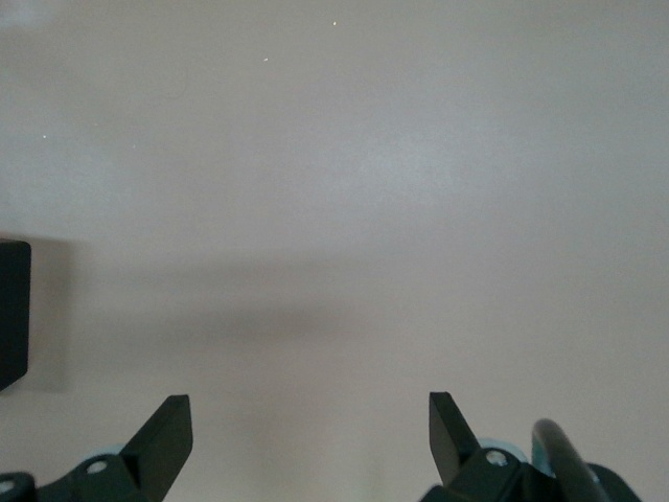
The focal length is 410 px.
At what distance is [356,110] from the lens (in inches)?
23.73

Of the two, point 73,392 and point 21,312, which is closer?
point 21,312

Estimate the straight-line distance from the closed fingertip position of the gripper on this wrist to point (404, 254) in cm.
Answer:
48.1

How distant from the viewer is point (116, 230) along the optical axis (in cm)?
63.5

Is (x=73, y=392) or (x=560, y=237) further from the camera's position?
(x=73, y=392)

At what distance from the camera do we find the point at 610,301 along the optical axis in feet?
2.06

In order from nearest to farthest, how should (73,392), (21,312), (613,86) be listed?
(613,86)
(21,312)
(73,392)

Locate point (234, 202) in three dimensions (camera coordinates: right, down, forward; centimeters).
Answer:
(-15.8, -7.8, 62.5)

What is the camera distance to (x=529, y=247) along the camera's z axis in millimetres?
620

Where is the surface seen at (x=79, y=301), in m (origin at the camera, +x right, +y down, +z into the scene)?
(-0.418, 0.080, 0.651)

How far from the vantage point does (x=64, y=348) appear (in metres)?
0.66

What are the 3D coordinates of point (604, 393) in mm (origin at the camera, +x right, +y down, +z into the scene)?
(431, 227, 645)

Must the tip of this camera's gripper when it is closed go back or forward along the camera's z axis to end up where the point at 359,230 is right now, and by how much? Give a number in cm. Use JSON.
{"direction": "forward", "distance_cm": 46.1}

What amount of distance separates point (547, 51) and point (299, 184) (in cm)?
41.2

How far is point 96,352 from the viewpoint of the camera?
0.66m

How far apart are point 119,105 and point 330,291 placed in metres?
0.43

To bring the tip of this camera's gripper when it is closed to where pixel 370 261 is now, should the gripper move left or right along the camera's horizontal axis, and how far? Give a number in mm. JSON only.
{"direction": "right", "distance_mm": 63}

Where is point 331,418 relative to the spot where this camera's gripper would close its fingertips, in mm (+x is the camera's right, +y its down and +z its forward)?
(2, 213, 499)

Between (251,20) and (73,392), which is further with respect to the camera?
(73,392)

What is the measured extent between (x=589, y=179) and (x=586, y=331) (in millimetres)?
237

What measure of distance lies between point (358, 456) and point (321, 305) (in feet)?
0.86

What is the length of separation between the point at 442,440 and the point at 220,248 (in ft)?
1.81

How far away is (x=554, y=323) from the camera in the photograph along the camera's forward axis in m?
0.63

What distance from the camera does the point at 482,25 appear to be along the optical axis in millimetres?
583

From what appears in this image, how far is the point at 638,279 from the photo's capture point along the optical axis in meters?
0.62

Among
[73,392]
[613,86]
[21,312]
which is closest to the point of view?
[613,86]

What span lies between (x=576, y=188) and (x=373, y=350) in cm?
39.8
